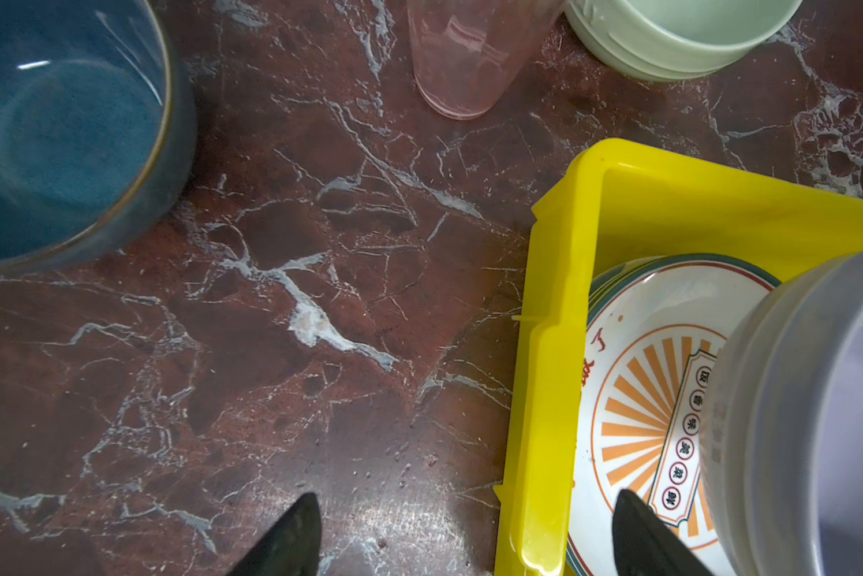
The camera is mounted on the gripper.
In the image, the sideways direction toward the yellow plastic bin at (638, 200) for the gripper is right.
to get centred horizontally in the frame, the blue-grey bowl at (53, 102) needs to go right.
best vertical move in the frame to get away from the yellow plastic bin at (638, 200): down
